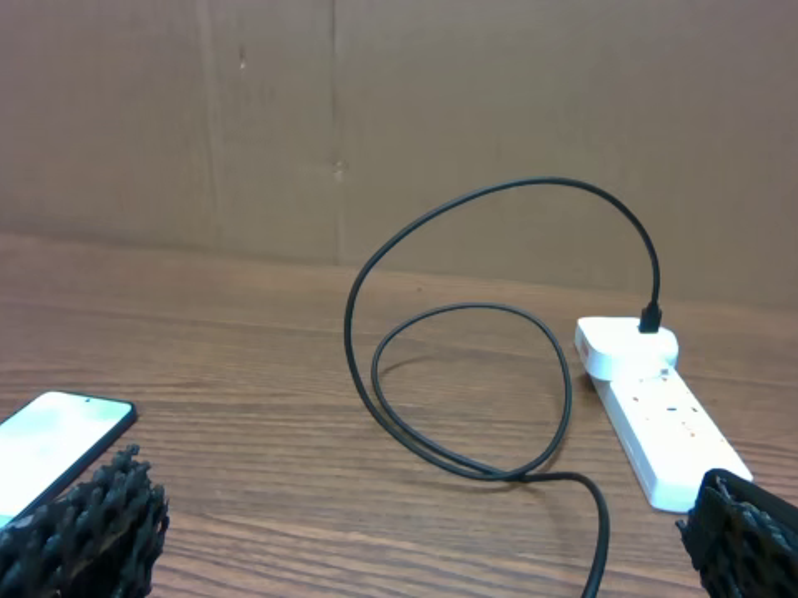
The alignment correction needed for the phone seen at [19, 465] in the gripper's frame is 0.25 meters left and 0.16 meters down.
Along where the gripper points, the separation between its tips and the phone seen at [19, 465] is 0.18 meters.
